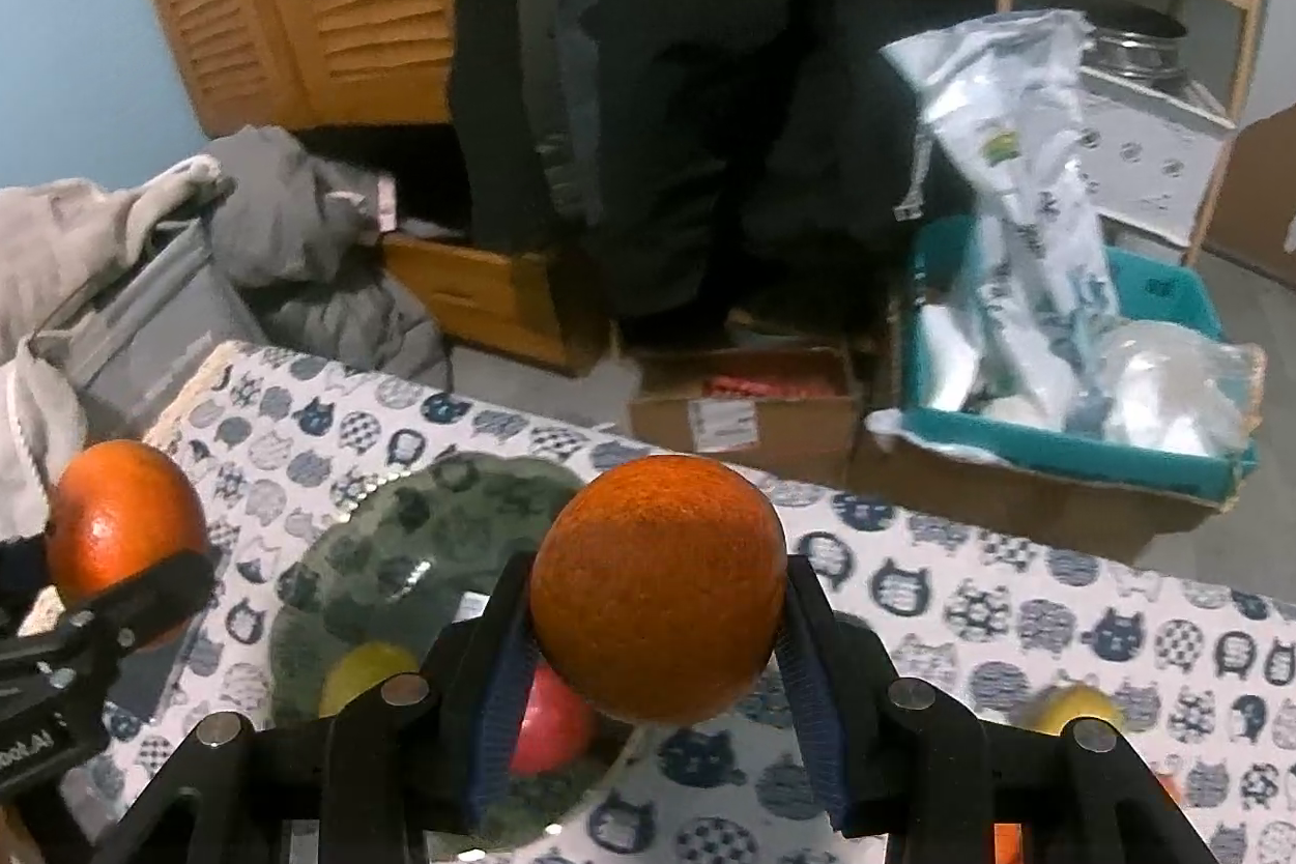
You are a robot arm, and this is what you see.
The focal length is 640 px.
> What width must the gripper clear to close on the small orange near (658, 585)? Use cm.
~4.0 cm.
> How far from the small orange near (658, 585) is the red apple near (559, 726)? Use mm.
~236 mm.
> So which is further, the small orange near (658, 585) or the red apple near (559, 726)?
The red apple.
